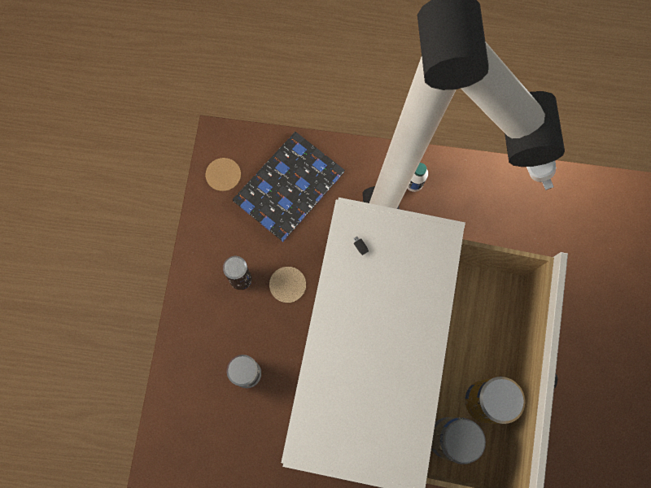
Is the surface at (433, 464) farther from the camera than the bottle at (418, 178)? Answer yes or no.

No.

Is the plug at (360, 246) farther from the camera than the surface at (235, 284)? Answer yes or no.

No.

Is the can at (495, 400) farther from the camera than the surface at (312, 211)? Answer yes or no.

No.

